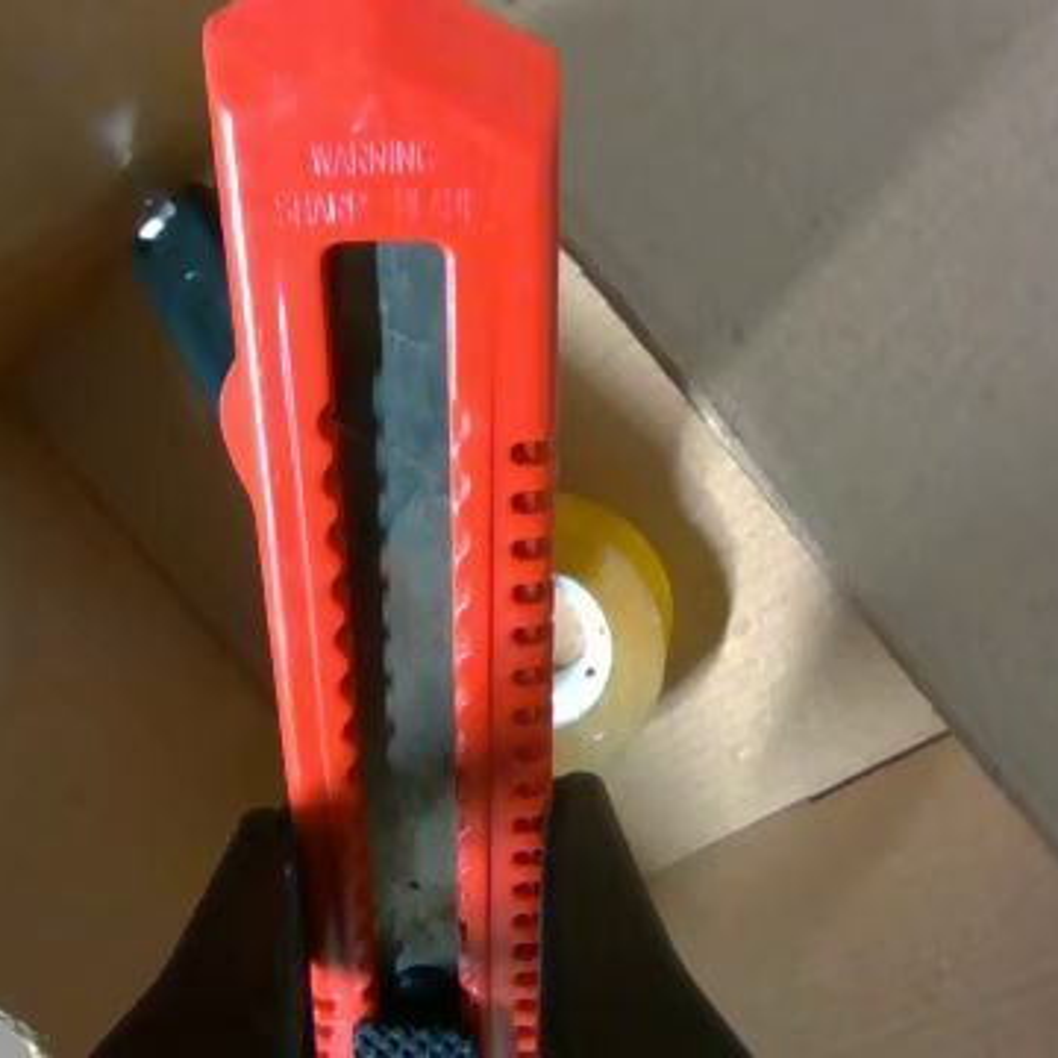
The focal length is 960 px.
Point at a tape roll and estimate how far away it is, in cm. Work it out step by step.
Position in the image: (612, 606)
Edges: (612, 512), (612, 753)
Size in pixels = 753 - 512 = 241 px
Actual size ~ 4.9 cm
Distance from the camera = focal length * actual size / size in pixels = 960 * 4.9 / 241 = 19.5 cm
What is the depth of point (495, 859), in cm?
8.0
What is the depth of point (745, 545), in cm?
18.7
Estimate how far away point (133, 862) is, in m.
0.180
